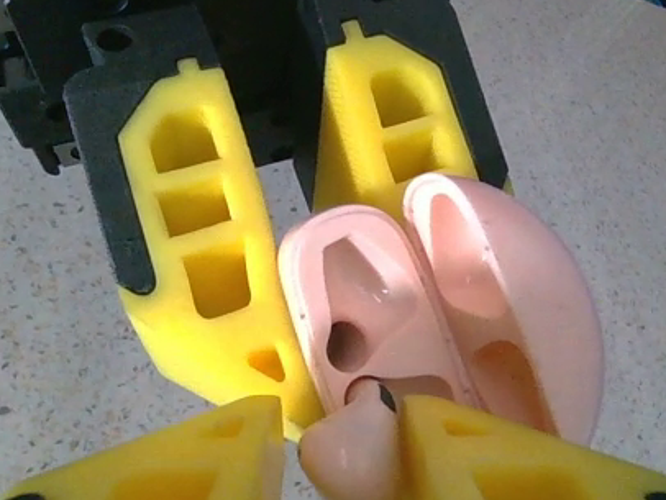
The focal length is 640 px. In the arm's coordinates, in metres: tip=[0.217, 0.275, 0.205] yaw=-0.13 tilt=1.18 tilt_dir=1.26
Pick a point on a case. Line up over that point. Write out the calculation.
Case: at (369, 313)
Going straight down, the gripper lands at: (340, 426)
Gap right in the picture ≈ 0.002 m
Gap up in the picture ≈ 0.015 m
Picture right, in the arm's axes = (cos(yaw), sin(yaw)) = (cos(-0.13), sin(-0.13)) = (0.992, -0.130)
Picture up, in the arm's axes = (-sin(yaw), cos(yaw)) = (0.130, 0.992)
Move = gap right × picture right + gap up × picture up = 0.002 × (0.992, -0.130) + 0.015 × (0.130, 0.992) = (0.004, 0.015) m
Goal = tip + move = (0.217, 0.275) + (0.004, 0.015) = (0.221, 0.290) m
Distance to move = √(0.004² + 0.015²) = 0.016 m
Lined up before the move (within 0.02 m)? 0.016 < 0.02, so yes
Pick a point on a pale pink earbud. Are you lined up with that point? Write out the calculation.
Pale pink earbud: at (360, 464)
Going straight down, the gripper lands at: (340, 426)
Gap right in the picture ≈ -0.002 m
Gap up in the picture ≈ -0.008 m
Picture right, in the arm's axes = (cos(yaw), sin(yaw)) = (cos(-0.13), sin(-0.13)) = (0.992, -0.130)
Picture up, in the arm's axes = (-sin(yaw), cos(yaw)) = (0.130, 0.992)
Move = gap right × picture right + gap up × picture up = -0.002 × (0.992, -0.130) + (-0.008) × (0.130, 0.992) = (-0.003, -0.008) m
Goal = tip + move = (0.217, 0.275) + (-0.003, -0.008) = (0.214, 0.267) m
Distance to move = √((-0.003)² + (-0.008)²) = 0.009 m
Lined up (within 0.02 m)? 0.009 < 0.02, so yes
